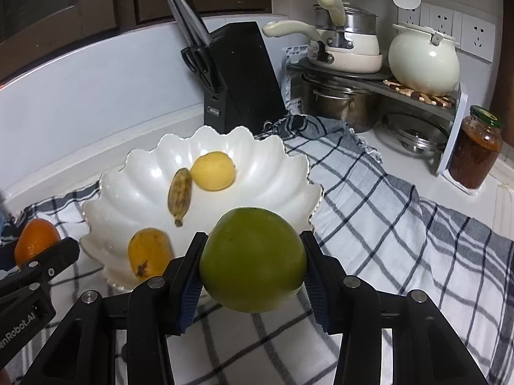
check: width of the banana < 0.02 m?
No.

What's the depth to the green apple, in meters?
0.084 m.

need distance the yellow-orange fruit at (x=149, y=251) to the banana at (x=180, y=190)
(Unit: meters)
0.114 m.

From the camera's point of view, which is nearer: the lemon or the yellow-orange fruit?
The yellow-orange fruit.

